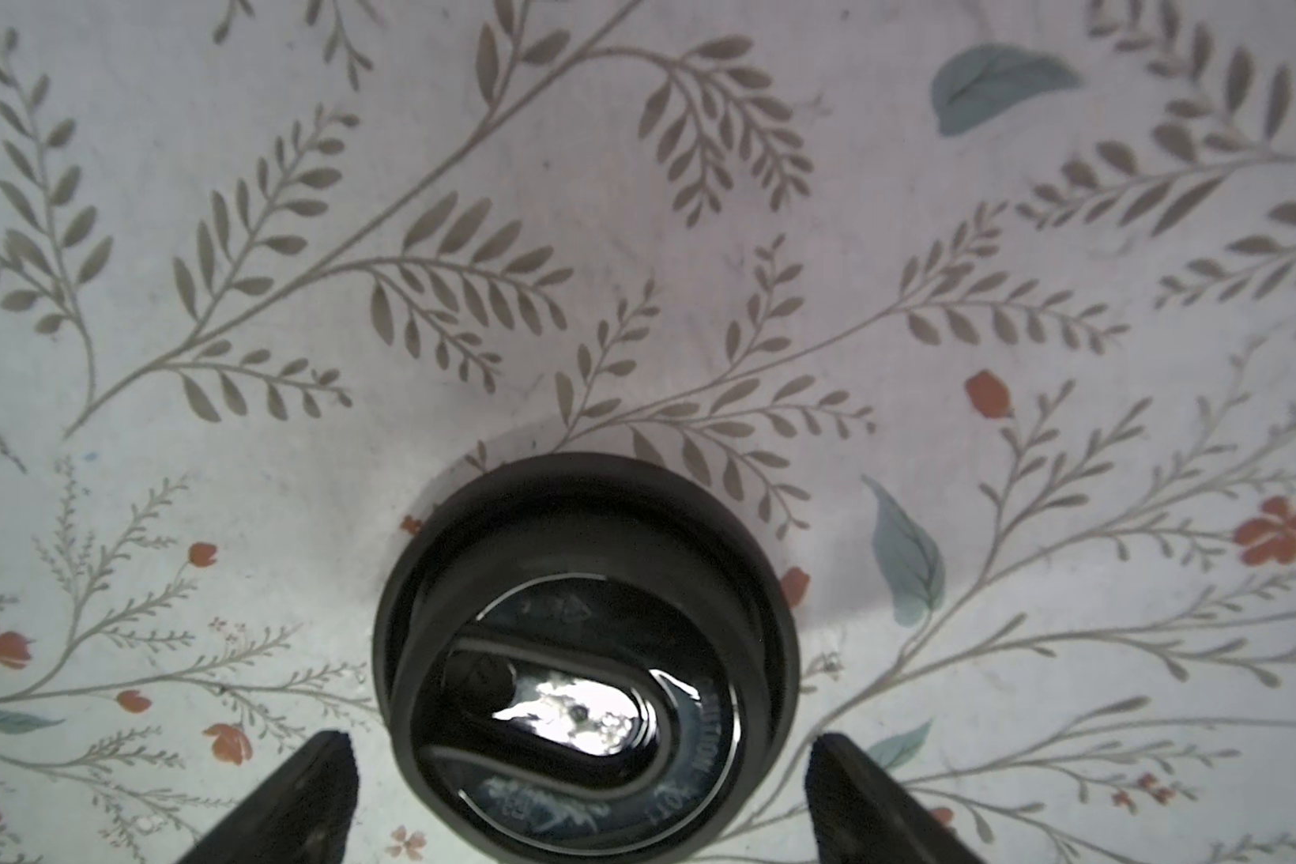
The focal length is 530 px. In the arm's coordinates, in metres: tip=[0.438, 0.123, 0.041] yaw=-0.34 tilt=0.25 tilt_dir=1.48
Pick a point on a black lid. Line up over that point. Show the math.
Black lid: at (587, 657)
Going straight down, the gripper lands at: (587, 720)
Error right in the picture ≈ 0.000 m
Error up in the picture ≈ 0.015 m
Picture right, in the arm's axes = (cos(yaw), sin(yaw)) = (cos(-0.34), sin(-0.34)) = (0.943, -0.333)
Picture up, in the arm's axes = (-sin(yaw), cos(yaw)) = (0.333, 0.943)
Move = error right × picture right + error up × picture up = 0.000 × (0.943, -0.333) + 0.015 × (0.333, 0.943) = (0.005, 0.014) m
New position = tip + move = (0.438, 0.123) + (0.005, 0.014) = (0.443, 0.137) m
Distance to move = √(0.005² + 0.014²) = 0.015 m
Already lined up (within 0.02 m)? 0.015 < 0.02, so yes
